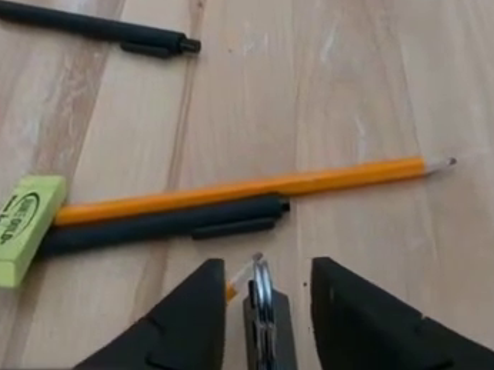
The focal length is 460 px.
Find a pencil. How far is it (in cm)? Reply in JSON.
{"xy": [299, 183], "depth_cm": 17.0}
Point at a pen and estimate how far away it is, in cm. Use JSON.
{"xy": [147, 40], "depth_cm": 22.7}
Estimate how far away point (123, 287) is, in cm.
16.4
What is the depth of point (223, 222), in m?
0.165
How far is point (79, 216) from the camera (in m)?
0.177
